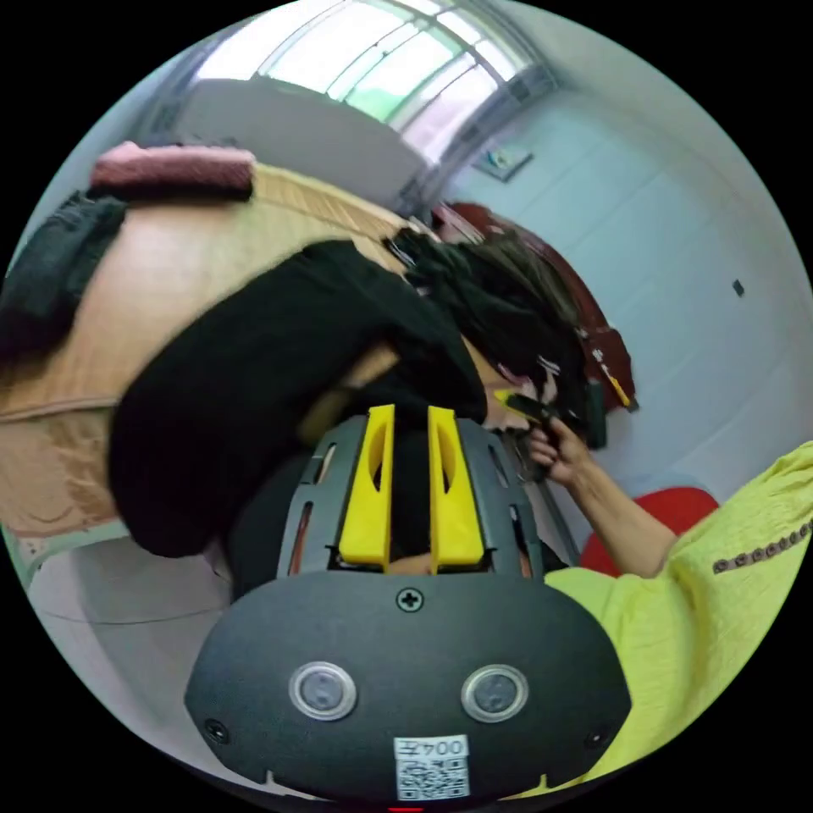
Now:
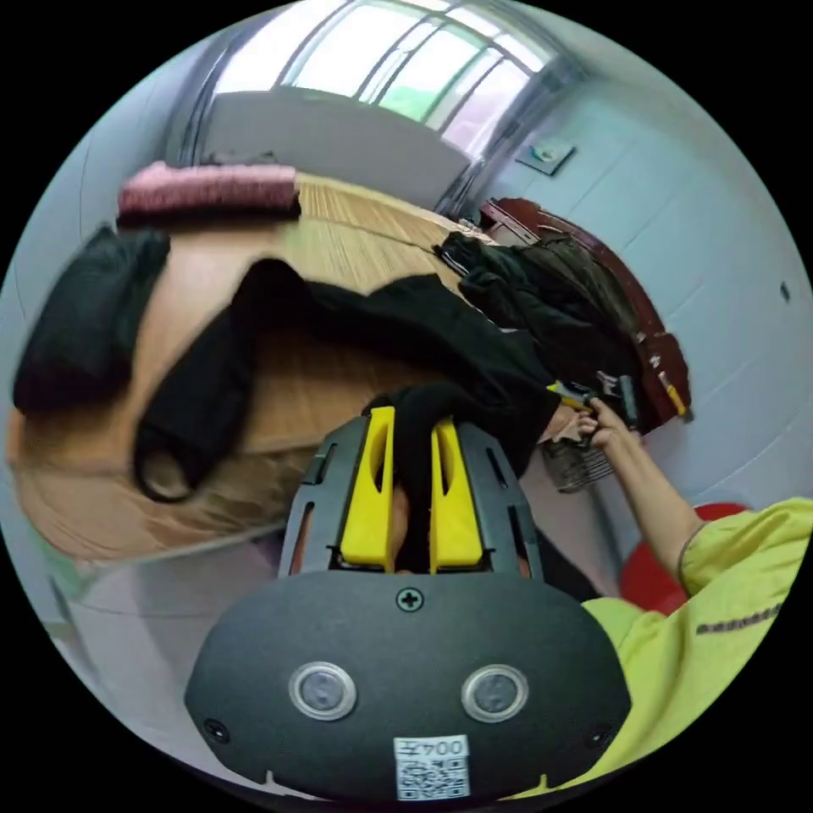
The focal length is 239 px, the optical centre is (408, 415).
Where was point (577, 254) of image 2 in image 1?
[522, 250]
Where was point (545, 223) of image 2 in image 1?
[494, 224]
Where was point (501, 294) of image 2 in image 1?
[446, 283]
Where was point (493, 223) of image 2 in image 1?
[442, 223]
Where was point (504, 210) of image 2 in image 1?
[455, 212]
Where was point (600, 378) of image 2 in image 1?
[542, 365]
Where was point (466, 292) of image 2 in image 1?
[412, 281]
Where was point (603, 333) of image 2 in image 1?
[545, 321]
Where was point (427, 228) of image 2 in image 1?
[377, 222]
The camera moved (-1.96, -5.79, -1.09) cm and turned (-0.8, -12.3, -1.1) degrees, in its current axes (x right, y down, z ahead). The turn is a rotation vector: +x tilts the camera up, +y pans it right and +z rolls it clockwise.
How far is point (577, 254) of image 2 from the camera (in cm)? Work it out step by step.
In image 1: (522, 250)
Lens distortion: too large to triangulate
Depth by eye ≈ 73.7 cm
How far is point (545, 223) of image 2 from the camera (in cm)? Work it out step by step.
In image 1: (494, 224)
Lens distortion: too large to triangulate
Depth by eye ≈ 137.8 cm
